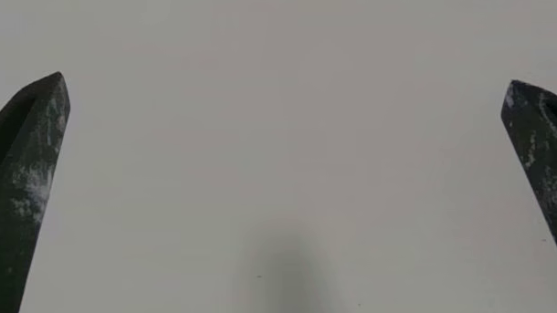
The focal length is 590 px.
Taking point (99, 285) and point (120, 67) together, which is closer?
point (99, 285)

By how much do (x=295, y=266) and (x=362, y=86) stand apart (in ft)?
0.312

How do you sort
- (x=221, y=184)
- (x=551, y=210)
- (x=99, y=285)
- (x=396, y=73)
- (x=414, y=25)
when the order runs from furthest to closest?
1. (x=414, y=25)
2. (x=396, y=73)
3. (x=221, y=184)
4. (x=99, y=285)
5. (x=551, y=210)

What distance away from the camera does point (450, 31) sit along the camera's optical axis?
287 millimetres

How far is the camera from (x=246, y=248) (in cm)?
20.5

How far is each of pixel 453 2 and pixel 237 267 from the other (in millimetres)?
187

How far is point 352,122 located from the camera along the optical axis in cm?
24.5

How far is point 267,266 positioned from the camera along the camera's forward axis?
0.201 meters

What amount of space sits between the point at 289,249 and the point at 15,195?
0.411 ft

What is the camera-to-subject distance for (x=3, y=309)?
8.6 centimetres

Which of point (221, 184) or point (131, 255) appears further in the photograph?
point (221, 184)

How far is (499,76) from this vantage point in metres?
0.266

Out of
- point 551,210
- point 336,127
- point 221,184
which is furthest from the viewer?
point 336,127

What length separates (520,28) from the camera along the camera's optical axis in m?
0.290

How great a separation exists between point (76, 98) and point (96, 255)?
8.3 cm

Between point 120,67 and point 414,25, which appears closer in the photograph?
point 120,67

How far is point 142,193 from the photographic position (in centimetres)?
21.9

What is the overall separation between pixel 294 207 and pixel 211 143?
0.147ft

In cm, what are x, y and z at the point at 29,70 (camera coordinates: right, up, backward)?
(-11.6, 4.0, -26.5)

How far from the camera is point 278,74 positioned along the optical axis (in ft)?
0.869

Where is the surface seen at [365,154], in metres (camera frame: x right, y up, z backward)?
(0.034, 0.001, -0.234)

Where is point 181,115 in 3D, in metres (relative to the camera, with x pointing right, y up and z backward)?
(-0.041, 0.017, -0.246)

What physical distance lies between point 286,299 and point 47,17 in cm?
19.6
